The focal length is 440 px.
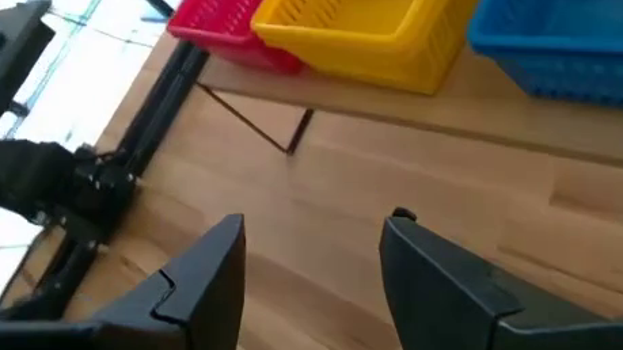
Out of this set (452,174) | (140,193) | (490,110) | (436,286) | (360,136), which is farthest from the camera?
(140,193)

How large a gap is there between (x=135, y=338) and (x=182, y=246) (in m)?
0.528

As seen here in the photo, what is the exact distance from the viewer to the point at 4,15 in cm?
90.1

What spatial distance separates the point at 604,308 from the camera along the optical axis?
31.8 centimetres

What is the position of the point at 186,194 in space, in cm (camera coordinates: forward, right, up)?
(57.7, -16.6, -2.6)

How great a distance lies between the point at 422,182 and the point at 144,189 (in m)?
0.405

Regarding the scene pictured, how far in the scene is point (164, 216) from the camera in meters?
0.581

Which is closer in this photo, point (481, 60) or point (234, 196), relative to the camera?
point (481, 60)

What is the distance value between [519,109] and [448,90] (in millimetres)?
42

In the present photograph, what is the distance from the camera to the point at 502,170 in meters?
0.389

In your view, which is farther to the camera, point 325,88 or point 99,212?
point 99,212

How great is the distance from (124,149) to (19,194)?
0.579 feet

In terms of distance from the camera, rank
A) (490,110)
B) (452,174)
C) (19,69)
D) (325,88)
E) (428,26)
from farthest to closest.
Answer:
(19,69), (452,174), (325,88), (490,110), (428,26)

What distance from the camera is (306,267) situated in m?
0.437

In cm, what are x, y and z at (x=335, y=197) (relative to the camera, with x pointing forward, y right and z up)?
(45.7, 2.4, -2.3)

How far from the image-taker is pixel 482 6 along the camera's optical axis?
0.209 meters

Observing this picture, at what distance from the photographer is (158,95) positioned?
2.284 feet

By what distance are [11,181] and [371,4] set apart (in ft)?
1.554

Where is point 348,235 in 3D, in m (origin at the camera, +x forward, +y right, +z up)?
(0.432, 0.034, -0.058)

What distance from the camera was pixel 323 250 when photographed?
1.433 feet

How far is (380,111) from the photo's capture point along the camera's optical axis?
0.289 m

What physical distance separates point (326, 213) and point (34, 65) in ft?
2.491

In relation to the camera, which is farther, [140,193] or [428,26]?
[140,193]
